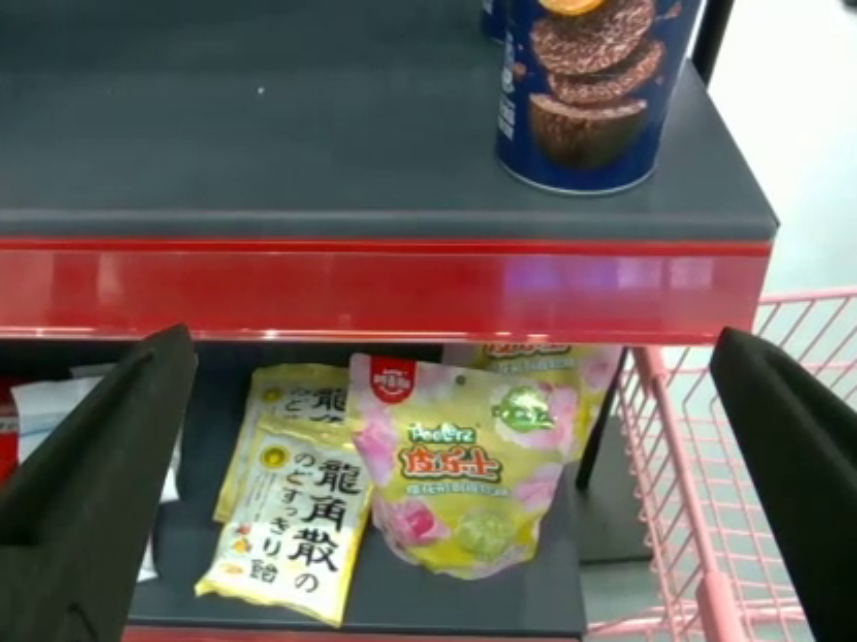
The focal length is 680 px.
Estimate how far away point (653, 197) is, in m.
0.252
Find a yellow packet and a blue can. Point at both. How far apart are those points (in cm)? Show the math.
Yellow packet: at (288, 543), depth ≈ 59.2 cm
Blue can: at (595, 50), depth ≈ 21.8 cm
Difference in the image plane ≈ 29.6 cm
Depth difference = 59.2 − 21.8 = 37.4 cm
Distance = √(difference in the image plane² + depth difference²) = √(29.6² + 37.4²) = 47.7 cm
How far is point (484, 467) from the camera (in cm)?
51.0
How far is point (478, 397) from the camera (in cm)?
49.5
